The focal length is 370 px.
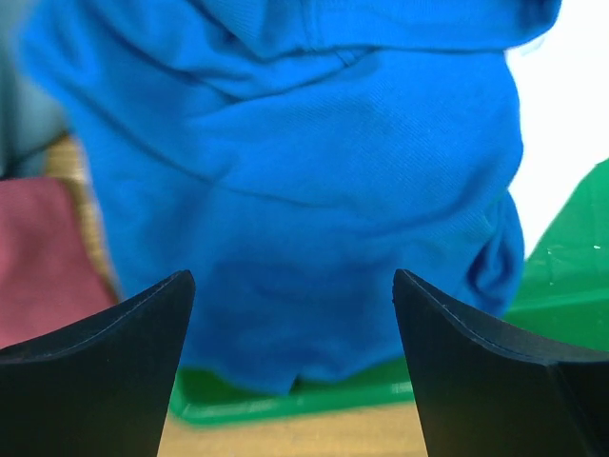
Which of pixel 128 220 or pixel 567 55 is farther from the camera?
pixel 567 55

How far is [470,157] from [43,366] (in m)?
0.17

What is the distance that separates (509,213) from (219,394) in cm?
17.1

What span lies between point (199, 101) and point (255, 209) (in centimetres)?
5.7

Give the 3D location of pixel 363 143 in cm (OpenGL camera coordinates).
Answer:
(2.5, 4.0, -17.0)

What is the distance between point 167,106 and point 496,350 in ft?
0.52

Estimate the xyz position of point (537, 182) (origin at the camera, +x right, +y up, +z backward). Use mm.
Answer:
(125, 26, -202)

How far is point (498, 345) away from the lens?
0.07 metres

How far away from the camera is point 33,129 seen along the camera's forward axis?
0.631 ft

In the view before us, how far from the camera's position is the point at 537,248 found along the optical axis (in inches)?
8.50

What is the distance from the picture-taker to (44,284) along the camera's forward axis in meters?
0.22

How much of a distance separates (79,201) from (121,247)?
9.2 centimetres

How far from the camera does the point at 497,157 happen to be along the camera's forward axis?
0.17m

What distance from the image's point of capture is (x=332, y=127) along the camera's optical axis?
171 millimetres

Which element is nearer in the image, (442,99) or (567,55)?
(442,99)

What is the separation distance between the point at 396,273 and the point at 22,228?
20.1cm

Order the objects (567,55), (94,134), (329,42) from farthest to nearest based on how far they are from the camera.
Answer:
(567,55)
(329,42)
(94,134)

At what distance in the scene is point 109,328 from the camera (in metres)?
0.09

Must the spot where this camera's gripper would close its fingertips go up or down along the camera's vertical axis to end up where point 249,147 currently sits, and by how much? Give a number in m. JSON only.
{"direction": "up", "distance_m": 0.059}

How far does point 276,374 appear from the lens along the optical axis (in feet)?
0.53

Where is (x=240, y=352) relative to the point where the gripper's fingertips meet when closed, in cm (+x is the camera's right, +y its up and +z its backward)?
(-2.3, -3.3, -1.3)

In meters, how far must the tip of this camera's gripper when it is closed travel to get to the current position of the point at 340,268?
0.04

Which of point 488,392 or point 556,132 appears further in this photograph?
point 556,132

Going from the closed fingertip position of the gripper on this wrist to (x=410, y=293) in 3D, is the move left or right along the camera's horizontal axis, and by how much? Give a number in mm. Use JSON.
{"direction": "right", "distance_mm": 41}

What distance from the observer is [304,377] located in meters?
0.17

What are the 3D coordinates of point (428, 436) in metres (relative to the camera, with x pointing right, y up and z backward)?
(0.036, -0.061, -0.110)

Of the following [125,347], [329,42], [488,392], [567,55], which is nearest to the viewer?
[488,392]
